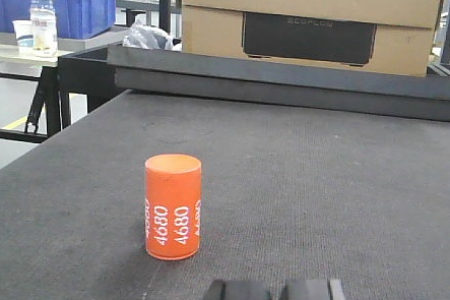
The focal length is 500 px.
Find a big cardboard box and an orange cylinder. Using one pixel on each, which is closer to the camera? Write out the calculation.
Big cardboard box: pixel (314, 9), depth ≈ 88.8 cm
Orange cylinder: pixel (174, 207), depth ≈ 39.5 cm
Comparison: 39.5 < 88.8
Answer: orange cylinder
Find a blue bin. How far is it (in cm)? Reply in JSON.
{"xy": [77, 11], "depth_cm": 147.5}
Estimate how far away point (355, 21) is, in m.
0.899
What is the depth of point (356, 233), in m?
0.488
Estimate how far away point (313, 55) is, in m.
0.923
